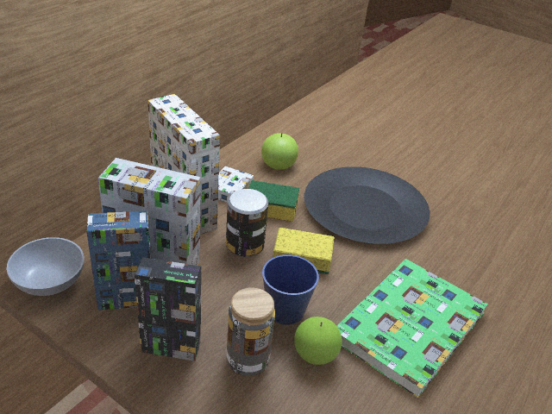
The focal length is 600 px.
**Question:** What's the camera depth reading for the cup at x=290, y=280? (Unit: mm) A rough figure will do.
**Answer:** ~1032 mm

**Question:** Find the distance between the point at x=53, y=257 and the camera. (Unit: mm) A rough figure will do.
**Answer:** ~1058 mm

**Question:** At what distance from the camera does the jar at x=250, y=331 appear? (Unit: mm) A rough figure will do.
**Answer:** ~846 mm

